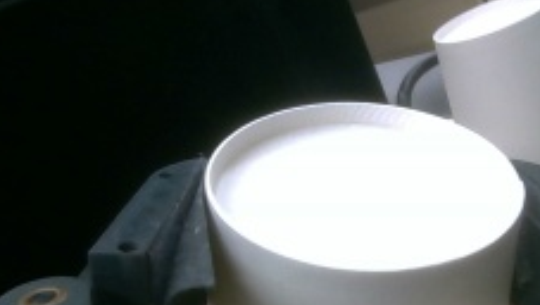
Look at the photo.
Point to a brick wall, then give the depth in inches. I can't find the brick wall in this picture.
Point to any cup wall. (362,291)
